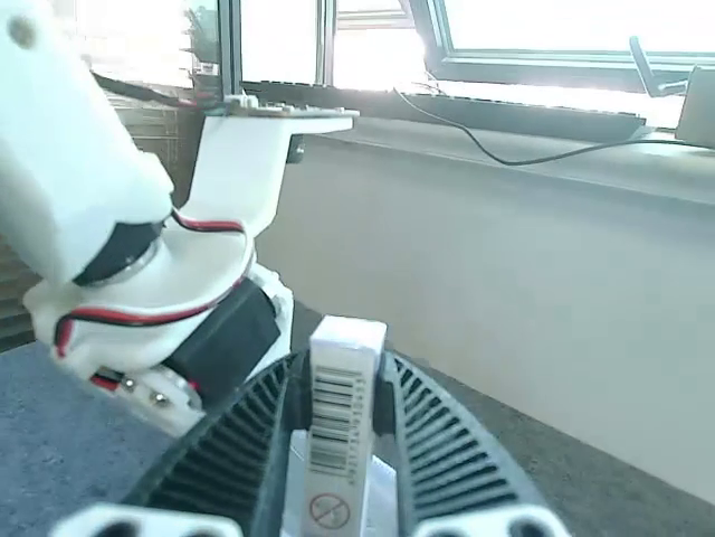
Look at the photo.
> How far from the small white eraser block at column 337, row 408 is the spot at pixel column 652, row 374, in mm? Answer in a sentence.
The distance of the spot at pixel column 652, row 374 from the small white eraser block at column 337, row 408 is about 394 mm.
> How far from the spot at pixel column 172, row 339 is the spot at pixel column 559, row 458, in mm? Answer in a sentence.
The distance of the spot at pixel column 559, row 458 from the spot at pixel column 172, row 339 is about 428 mm.
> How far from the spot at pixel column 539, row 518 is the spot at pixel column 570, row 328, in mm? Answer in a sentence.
The distance of the spot at pixel column 570, row 328 from the spot at pixel column 539, row 518 is about 418 mm.
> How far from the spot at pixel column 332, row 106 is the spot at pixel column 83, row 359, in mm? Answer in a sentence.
The distance of the spot at pixel column 83, row 359 from the spot at pixel column 332, row 106 is about 429 mm.
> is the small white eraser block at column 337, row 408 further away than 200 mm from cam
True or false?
false
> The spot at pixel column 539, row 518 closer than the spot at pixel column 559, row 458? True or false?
true
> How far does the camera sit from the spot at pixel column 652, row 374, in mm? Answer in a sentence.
The distance between the lens and the spot at pixel column 652, row 374 is 424 mm.
